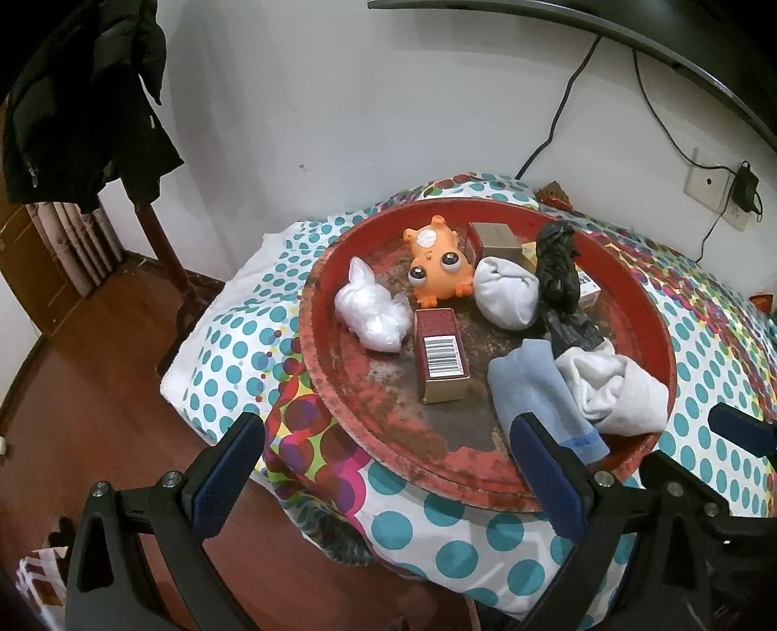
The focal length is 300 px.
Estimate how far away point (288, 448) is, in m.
0.185
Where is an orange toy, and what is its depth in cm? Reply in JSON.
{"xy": [440, 264], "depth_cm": 23.7}
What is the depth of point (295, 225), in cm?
67.8
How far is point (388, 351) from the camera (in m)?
0.222
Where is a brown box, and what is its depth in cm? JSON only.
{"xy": [496, 240], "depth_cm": 25.3}
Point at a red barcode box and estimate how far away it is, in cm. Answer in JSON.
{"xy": [442, 359], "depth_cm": 19.0}
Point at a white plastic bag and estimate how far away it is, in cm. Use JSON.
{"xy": [372, 315], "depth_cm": 21.6}
